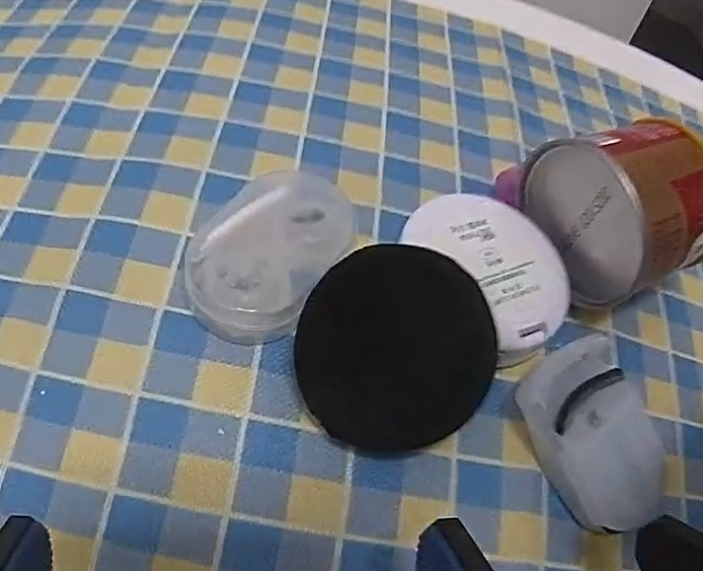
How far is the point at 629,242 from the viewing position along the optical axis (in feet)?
0.54

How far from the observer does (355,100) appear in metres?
0.23

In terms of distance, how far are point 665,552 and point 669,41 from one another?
1745mm

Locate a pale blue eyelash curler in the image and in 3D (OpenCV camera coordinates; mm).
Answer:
(598, 445), at (70, 41, 154)

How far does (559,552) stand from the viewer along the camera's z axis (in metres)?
0.15

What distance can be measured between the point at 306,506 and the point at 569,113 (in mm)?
214

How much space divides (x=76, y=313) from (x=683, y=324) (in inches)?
8.33

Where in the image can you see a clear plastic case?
(273, 257)

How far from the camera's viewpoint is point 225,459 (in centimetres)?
14.3

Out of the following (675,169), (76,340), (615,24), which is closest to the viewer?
(76,340)

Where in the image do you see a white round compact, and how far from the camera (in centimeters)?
(495, 272), 17.5 centimeters

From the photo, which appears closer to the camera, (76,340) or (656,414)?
(76,340)

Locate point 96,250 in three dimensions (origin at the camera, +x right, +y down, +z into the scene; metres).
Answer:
(-0.074, -0.011, 0.167)

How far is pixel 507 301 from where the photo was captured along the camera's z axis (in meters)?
0.17

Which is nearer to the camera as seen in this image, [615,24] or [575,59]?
[575,59]

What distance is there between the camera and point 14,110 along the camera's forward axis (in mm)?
193

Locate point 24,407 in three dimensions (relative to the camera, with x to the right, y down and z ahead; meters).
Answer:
(-0.083, 0.030, 0.136)

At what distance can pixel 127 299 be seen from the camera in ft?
0.53

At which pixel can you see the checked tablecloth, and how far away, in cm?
(40, 257), 16.1 cm

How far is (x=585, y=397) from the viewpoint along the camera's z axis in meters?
0.16

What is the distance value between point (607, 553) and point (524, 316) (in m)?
0.07
